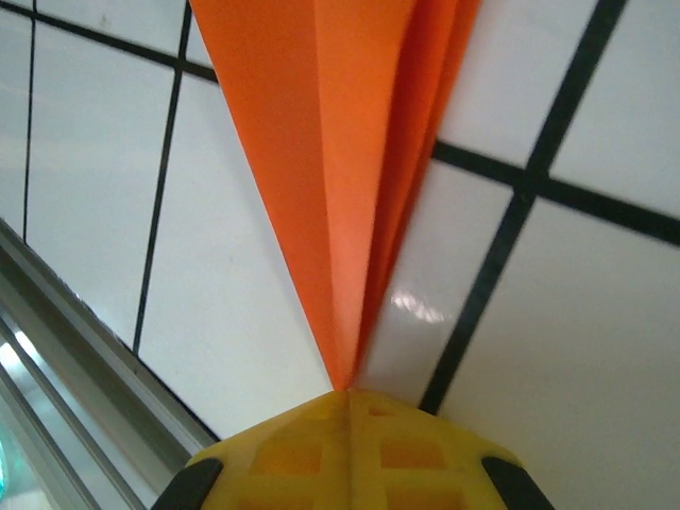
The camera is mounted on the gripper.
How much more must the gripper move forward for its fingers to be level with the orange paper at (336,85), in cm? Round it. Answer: ~2 cm.
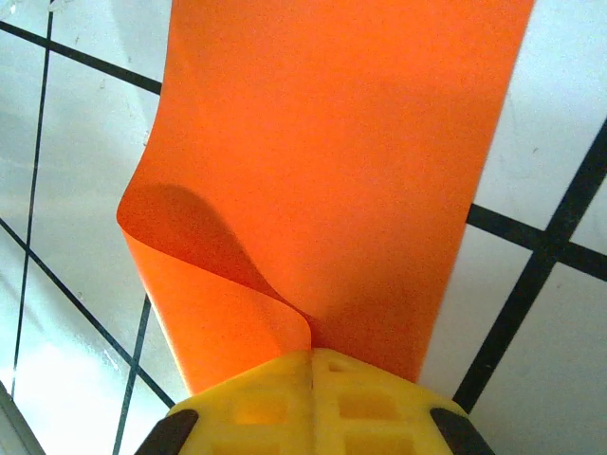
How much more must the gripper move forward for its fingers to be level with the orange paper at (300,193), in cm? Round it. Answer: ~2 cm.
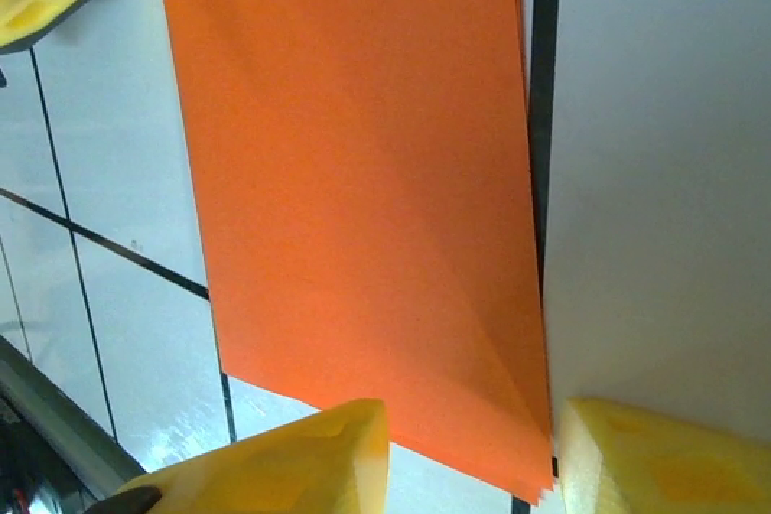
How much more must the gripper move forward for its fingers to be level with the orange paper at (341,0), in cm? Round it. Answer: ~4 cm.
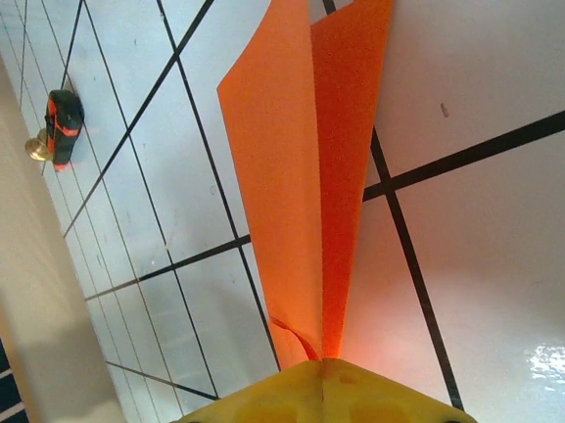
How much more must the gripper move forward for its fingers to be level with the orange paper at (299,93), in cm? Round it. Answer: ~6 cm.
